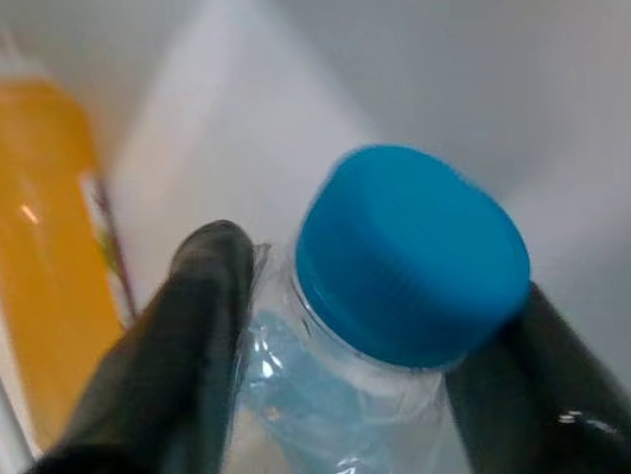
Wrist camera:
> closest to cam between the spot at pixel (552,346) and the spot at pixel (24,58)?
The spot at pixel (552,346).
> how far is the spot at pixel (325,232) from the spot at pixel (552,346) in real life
About 33 mm.
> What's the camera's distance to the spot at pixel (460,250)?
About 66 mm.
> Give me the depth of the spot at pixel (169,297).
About 66 mm.
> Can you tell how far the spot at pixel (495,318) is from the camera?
About 66 mm.
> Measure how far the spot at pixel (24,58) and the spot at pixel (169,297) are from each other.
About 172 mm.
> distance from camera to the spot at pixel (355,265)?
About 66 mm.
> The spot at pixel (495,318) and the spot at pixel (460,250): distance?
About 10 mm.
